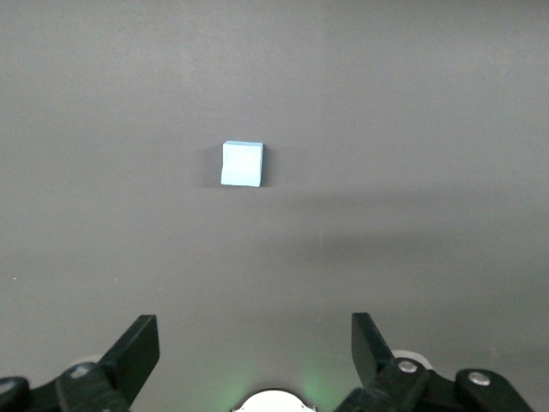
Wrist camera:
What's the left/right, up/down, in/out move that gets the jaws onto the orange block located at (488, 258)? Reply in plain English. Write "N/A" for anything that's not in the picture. N/A
Find a light blue block. Give the pixel, then the depth in cm. Write "N/A" for anything that's not in the picture. (242, 164), 50.2 cm
